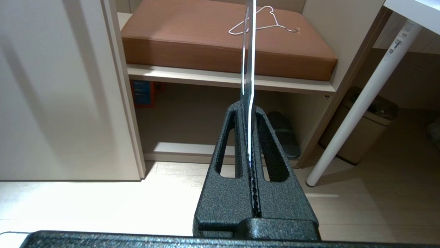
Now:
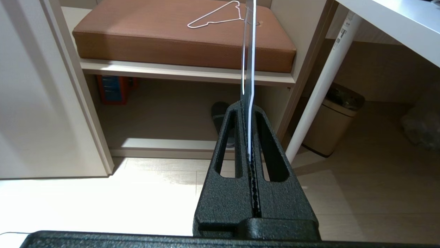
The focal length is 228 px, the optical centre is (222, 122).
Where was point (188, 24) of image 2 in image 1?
[229, 31]
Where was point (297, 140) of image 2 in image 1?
[334, 148]
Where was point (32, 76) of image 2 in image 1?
[83, 81]
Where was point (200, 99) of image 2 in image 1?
[226, 104]
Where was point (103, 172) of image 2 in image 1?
[137, 176]
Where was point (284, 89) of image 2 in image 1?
[321, 98]
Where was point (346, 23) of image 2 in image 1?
[402, 34]
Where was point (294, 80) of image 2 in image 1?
[333, 89]
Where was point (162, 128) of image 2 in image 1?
[192, 132]
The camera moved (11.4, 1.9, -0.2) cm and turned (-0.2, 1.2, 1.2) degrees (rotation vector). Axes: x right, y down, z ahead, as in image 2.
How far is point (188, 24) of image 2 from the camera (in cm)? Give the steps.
In image 1: (229, 31)
Lens distortion: small
Without the rotation = (229, 31) rotated by (0.2, -1.2, -1.2) degrees = (222, 30)
Parallax in x = 222 - 188 = 34 px
Pixels from centre = 222 - 222 = 0 px
Depth = (focal length * move right - pixels from centre * move ahead) / parallax = (228 * 11.4 - 0 * (-0.2)) / 34 = (2599.2 - 0) / 34 = 2599.2 / 34 = 76.4 cm
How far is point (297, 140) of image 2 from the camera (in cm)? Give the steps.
In image 1: (334, 148)
Lens distortion: small
Without the rotation = (334, 148) rotated by (0.2, -1.2, -1.2) degrees = (329, 145)
Parallax in x = 329 - 297 = 32 px
Pixels from centre = 329 - 222 = 107 px
Depth = (focal length * move right - pixels from centre * move ahead) / parallax = (228 * 11.4 - 107 * (-0.2)) / 32 = (2599.2 - (-21.4)) / 32 = 2620.6 / 32 = 81.9 cm
